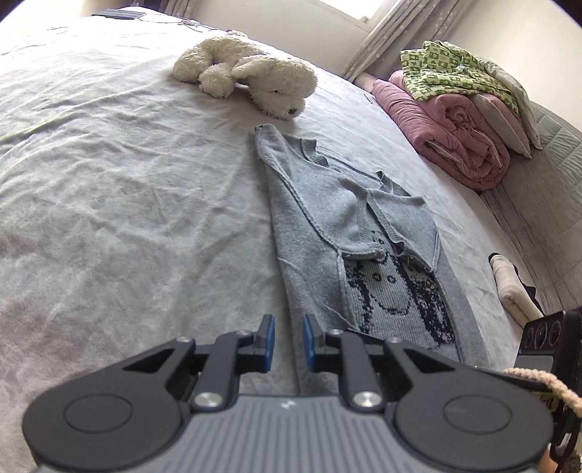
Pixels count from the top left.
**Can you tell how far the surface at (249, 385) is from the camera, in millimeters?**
Around 160mm.

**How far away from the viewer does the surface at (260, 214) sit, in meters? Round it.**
Around 0.26m.

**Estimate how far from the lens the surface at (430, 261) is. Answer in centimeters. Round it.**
Around 35cm.

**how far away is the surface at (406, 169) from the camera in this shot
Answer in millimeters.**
Around 606mm.

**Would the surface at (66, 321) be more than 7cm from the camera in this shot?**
Yes.

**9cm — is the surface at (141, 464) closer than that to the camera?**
Yes.

